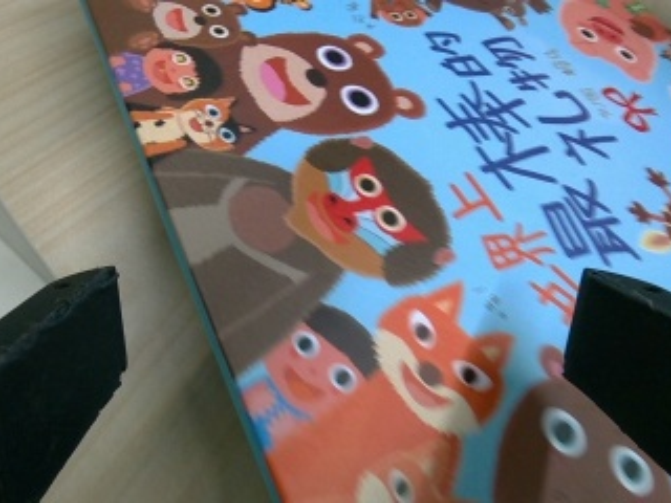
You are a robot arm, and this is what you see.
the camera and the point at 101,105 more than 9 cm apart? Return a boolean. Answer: True
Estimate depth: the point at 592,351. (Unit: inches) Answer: 3.3 in
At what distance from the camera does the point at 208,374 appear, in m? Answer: 0.120 m
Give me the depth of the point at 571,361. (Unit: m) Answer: 0.089 m
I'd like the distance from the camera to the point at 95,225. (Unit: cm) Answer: 13.1 cm
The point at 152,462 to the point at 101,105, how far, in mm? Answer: 118 mm
